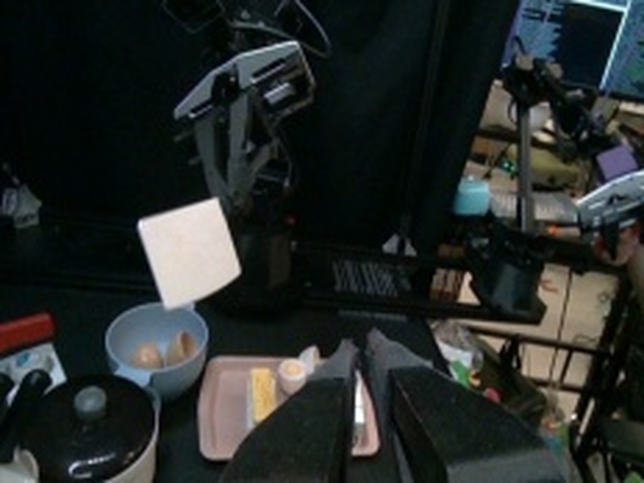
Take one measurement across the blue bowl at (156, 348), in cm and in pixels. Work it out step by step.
True size ≈ 10.7 cm
Edges: (115, 321), (203, 367)
Apparent size = √((203 − 115)² + (367 − 321)²) = 99 px
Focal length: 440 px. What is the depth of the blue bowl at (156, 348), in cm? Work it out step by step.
Distance = focal length × true size / apparent size = 440 × 10.7 / 99 = 47.6 cm
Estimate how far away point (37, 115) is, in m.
0.628
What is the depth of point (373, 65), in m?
0.627
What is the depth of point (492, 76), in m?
0.627
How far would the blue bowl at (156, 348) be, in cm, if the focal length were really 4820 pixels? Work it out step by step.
Distance = focal length × true size / apparent size = 4820 × 10.7 / 99 = 520.9 cm
